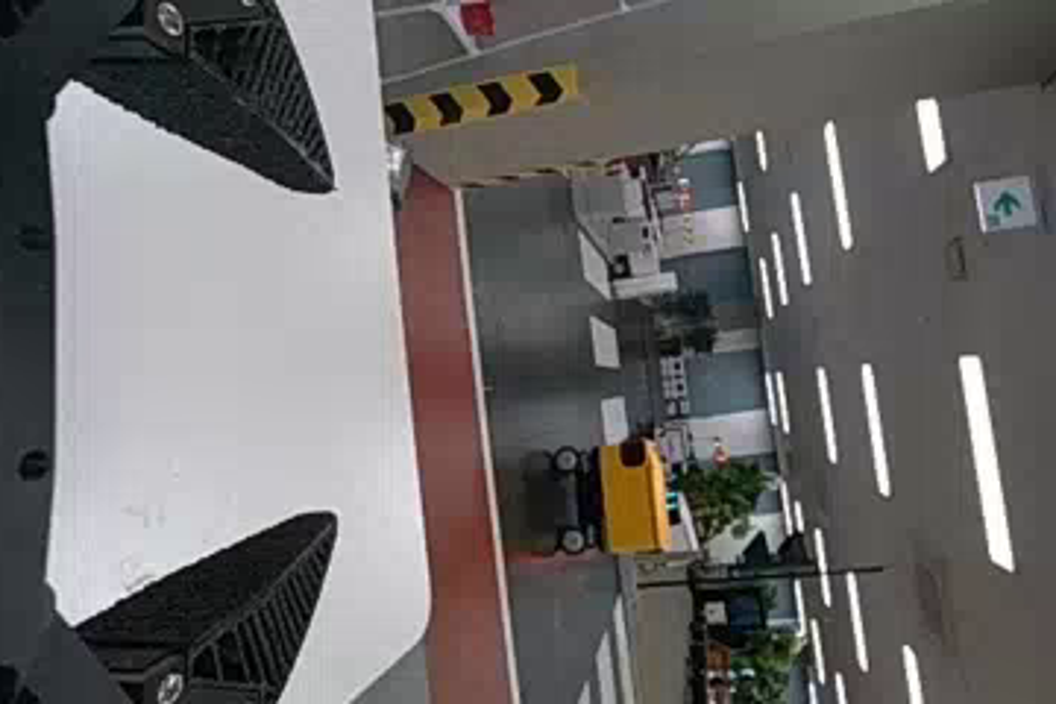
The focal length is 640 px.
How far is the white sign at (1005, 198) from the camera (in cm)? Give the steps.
True size ≈ 22.3 cm
Opposite edges: (1002, 179), (1010, 228)
Size in pixels = √((1010 - 1002)² + (228 - 179)²) = 50 px
Depth = focal length · true size / size in pixels = 640 · 22.3 / 50 = 285.4 cm
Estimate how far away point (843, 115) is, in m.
2.810
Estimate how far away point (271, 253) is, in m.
0.443
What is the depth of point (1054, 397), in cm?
295.6
